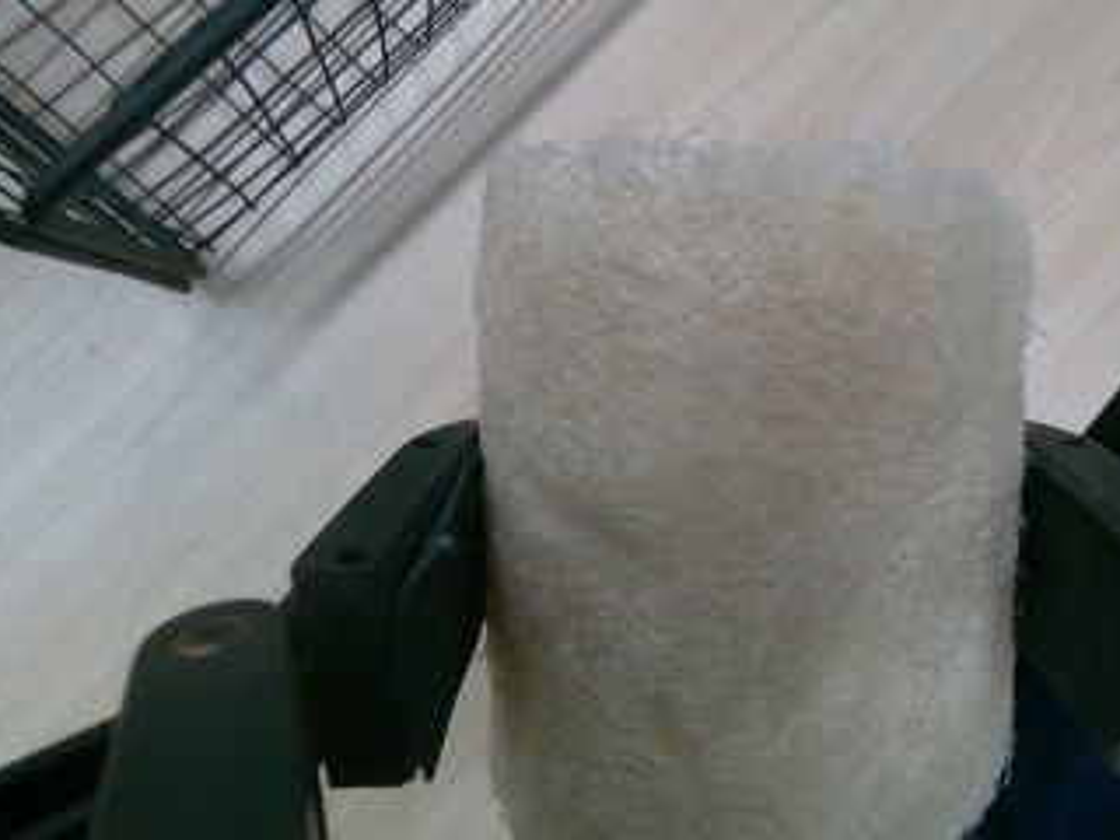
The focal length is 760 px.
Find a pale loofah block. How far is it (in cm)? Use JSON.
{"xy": [750, 509], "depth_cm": 7.1}
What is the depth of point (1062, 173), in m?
0.235
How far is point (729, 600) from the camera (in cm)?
7.2
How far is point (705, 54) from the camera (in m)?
0.198
